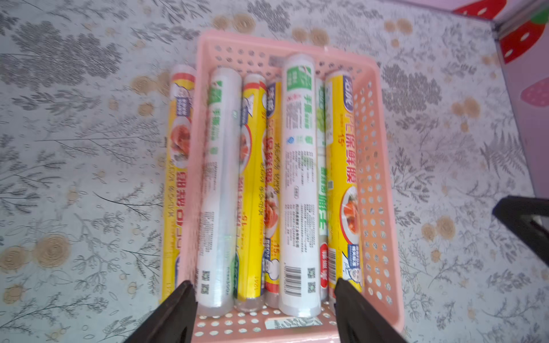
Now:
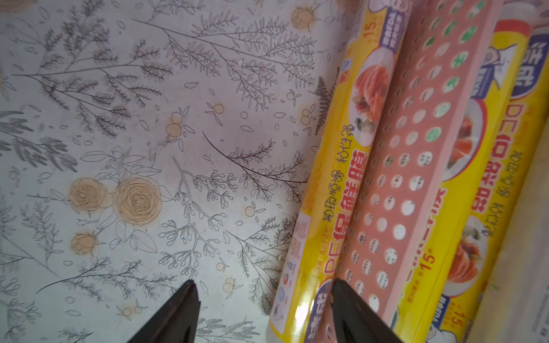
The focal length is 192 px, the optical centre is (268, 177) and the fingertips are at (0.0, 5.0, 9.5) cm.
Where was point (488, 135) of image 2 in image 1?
[254, 140]
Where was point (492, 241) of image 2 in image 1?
[278, 196]
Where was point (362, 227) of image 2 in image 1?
[194, 212]
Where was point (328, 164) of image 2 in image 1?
[166, 184]
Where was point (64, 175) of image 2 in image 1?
out of view
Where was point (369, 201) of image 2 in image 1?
[195, 196]
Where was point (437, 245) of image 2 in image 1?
[246, 208]
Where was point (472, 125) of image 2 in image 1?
[246, 138]
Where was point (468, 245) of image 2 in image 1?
[270, 203]
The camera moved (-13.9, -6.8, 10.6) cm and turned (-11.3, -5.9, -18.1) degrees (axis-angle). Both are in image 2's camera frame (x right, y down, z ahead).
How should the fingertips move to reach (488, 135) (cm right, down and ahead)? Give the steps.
Same point in image 1: (254, 140)
Lens distortion: small
With the camera's turn undone = (254, 140) rotated by (11.3, 5.9, 18.1) degrees = (292, 100)
Shift in x = 292 - 488 = -196 px
Pixels from centre = 292 - 268 = 24 px
Depth = (focal length · move right - pixels from centre · move ahead) / shift = (192 · (-13.9) - 24 · 10.6) / (-196) = (-2668.8 - 254.4) / (-196) = -2923.2 / (-196) = 14.9 cm
Right of the camera ≈ 17.2 cm
Down from the camera ≈ -3.1 cm
Offset = (right, down, depth) - fingertips = (17.2, -3.1, 14.9) - (0.0, 5.0, 9.5) = (17.2, -8.1, 5.4) cm
Is that point where the fingertips would close? no
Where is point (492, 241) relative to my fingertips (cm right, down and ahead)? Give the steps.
Same point in image 1: (278, 196)
Lens distortion: small
With the camera's turn undone = (278, 196) rotated by (11.3, 5.9, 18.1) degrees = (297, 164)
Shift in x = 297 - 492 = -195 px
Pixels from centre = 297 - 268 = 29 px
Depth = (focal length · move right - pixels from centre · move ahead) / shift = (192 · (-13.9) - 29 · 10.6) / (-195) = (-2668.8 - 307.4) / (-195) = -2976.2 / (-195) = 15.3 cm
Right of the camera ≈ 18.0 cm
Down from the camera ≈ 4.8 cm
Offset = (right, down, depth) - fingertips = (18.0, 4.8, 15.3) - (0.0, 5.0, 9.5) = (18.0, -0.2, 5.8) cm
Is that point where the fingertips would close? no
